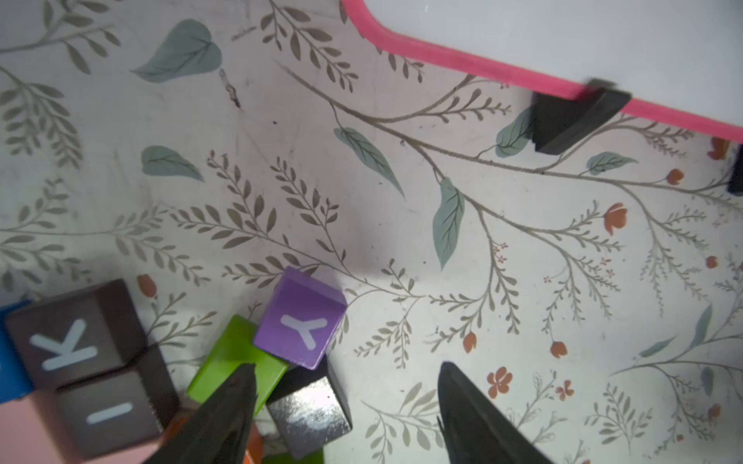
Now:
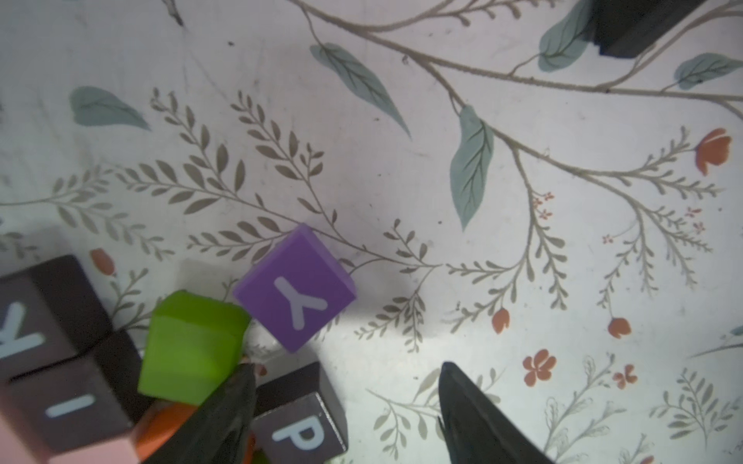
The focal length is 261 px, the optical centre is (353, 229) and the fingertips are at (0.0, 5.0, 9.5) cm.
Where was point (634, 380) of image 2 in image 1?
[571, 393]
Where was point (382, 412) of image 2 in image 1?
[373, 422]
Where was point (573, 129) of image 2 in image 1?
[521, 198]
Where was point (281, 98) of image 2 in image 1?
[309, 164]
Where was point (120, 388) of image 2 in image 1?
[154, 396]
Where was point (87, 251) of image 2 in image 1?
[134, 276]
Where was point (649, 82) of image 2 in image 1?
[570, 169]
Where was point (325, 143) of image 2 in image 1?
[340, 198]
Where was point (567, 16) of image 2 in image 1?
[514, 121]
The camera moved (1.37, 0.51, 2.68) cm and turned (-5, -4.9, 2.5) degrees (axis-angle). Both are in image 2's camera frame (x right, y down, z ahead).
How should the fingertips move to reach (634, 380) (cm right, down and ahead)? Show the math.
Same point in image 1: (571, 393)
Lens distortion: small, but non-square pixels can throw off triangulation
Depth by eye ≈ 12.6 cm
Right of the camera ≈ 13.6 cm
Down from the camera ≈ 6.8 cm
Offset = (right, down, depth) - fingertips = (13.6, 6.8, 12.6) - (0.0, 5.0, 9.5) = (13.6, 1.8, 3.1) cm
If I closed now, would that point be between the fingertips? no
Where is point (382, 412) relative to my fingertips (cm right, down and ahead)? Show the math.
Same point in image 1: (373, 422)
Lens distortion: small
Without the rotation = (373, 422) rotated by (5, 4.9, -2.5) degrees = (401, 389)
Parallax in y = 389 - 412 = -23 px
Pixels from centre = 389 - 229 = 160 px
Depth = (focal length × move down - pixels from centre × move ahead) / parallax = (261 × 0.51 - 160 × 2.68) / (-23) = (133.11 - 428.8) / (-23) = -295.69 / (-23) = 12.9 cm
Right of the camera ≈ 1.4 cm
Down from the camera ≈ 8.5 cm
Offset = (right, down, depth) - fingertips = (1.4, 8.5, 12.9) - (0.0, 5.0, 9.5) = (1.4, 3.5, 3.4) cm
If I closed now, would that point be between the fingertips? no
